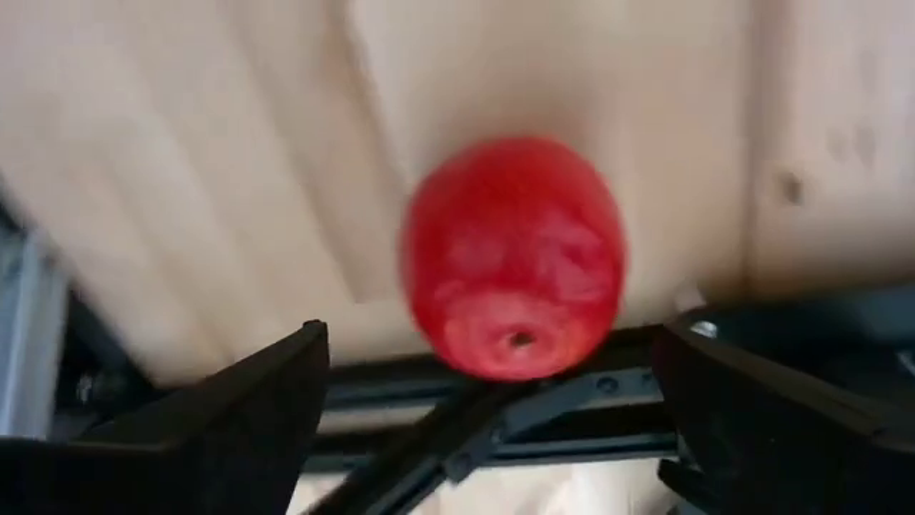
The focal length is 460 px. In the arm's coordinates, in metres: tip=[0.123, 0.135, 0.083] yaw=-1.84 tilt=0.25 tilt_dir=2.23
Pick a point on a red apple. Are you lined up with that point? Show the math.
Red apple: pixel (516, 258)
Going straight down, the gripper lands at: (503, 282)
Gap right in the image ≈ 0.003 m
Gap up in the image ≈ 0.006 m
Image right, in the arm's axes = (cos(yaw), sin(yaw)) = (cos(-1.84), sin(-1.84)) = (-0.266, -0.964)
Image up, in the arm's axes = (-sin(yaw), cos(yaw)) = (0.964, -0.266)
Move = gap right × image right + gap up × image up = 0.003 × (-0.266, -0.964) + 0.006 × (0.964, -0.266) = (0.005, -0.004) m
Target = tip + move = (0.123, 0.135) + (0.005, -0.004) = (0.128, 0.131) m
Distance to move = √(0.005² + (-0.004)²) = 0.006 m
Lined up (within 0.02 m)? 0.006 < 0.02, so yes
